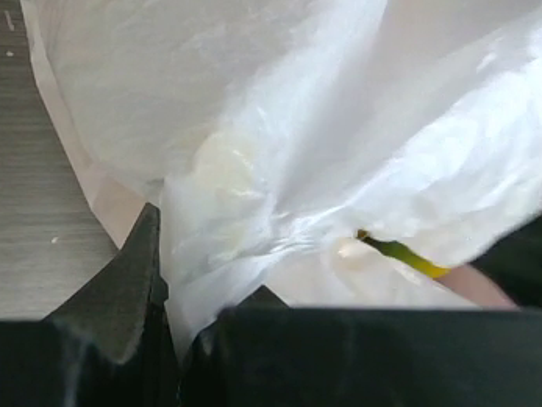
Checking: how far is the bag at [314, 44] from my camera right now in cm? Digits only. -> 14.2
